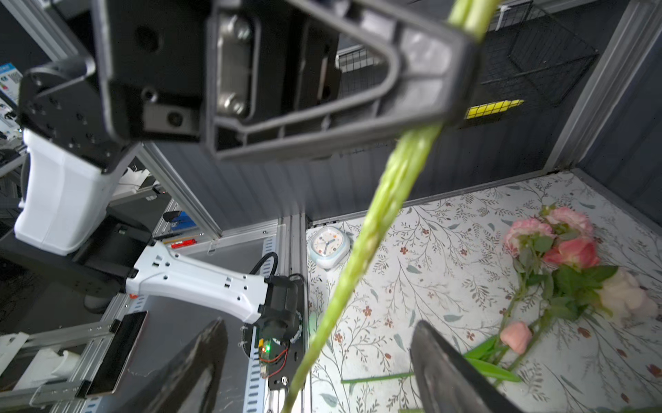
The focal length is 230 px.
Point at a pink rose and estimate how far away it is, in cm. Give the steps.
Position in the image: (515, 334)
Opposite edges: (509, 346), (526, 325)
Apparent size = sqrt((526 - 509)**2 + (346 - 325)**2) = 27 px
True size ~ 4.3 cm
Depth = focal length * true size / apparent size = 230 * 4.3 / 27 = 36.6 cm
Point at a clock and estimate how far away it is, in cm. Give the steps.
Position in the image: (329, 241)
Opposite edges: (314, 261), (343, 232)
Apparent size = sqrt((343 - 314)**2 + (261 - 232)**2) = 41 px
True size ~ 10.1 cm
Depth = focal length * true size / apparent size = 230 * 10.1 / 41 = 56.7 cm
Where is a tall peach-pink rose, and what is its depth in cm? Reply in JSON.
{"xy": [525, 227], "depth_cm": 47.0}
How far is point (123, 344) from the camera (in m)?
0.553
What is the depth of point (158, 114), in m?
0.085
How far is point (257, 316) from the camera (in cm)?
37.6
